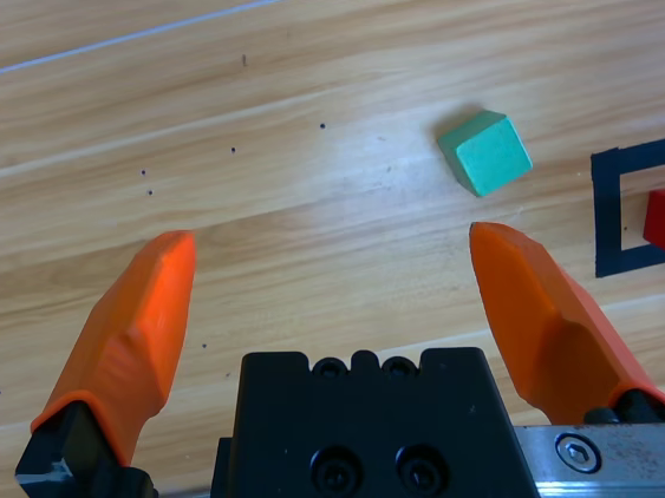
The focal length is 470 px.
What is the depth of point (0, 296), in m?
0.379
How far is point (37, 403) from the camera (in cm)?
41.0
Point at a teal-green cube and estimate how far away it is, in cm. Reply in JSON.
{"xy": [483, 152], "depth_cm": 30.0}
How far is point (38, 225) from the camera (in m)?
0.360
